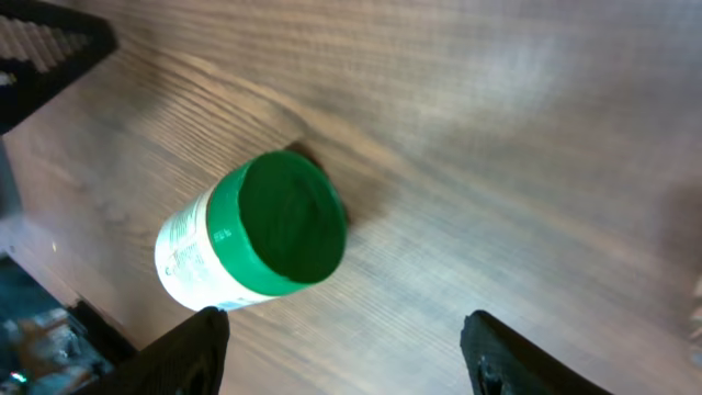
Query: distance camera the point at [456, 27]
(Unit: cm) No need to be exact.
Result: 14 cm
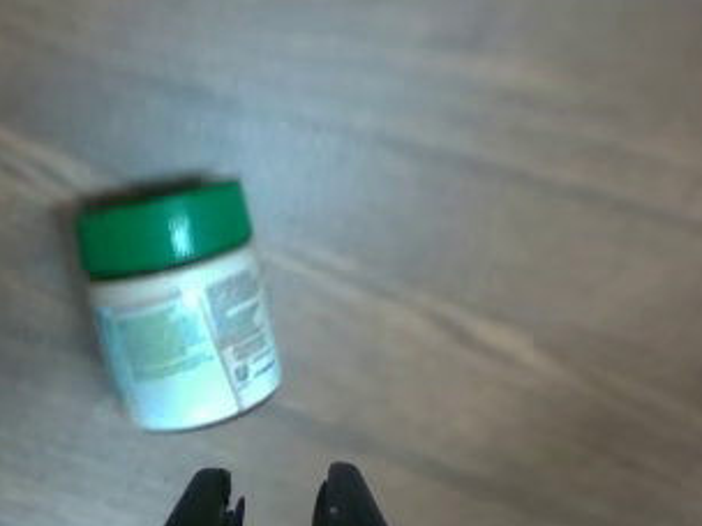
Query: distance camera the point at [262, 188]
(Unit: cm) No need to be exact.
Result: 33 cm
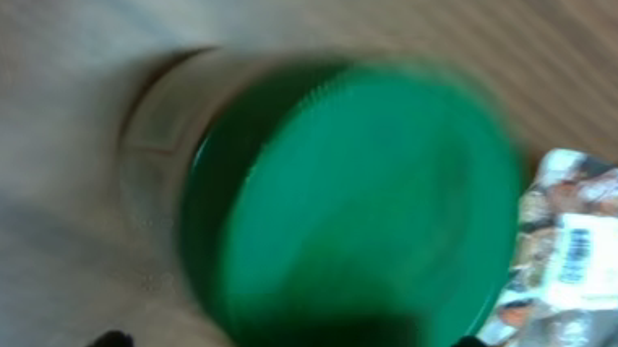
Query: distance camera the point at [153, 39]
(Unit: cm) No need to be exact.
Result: 15 cm
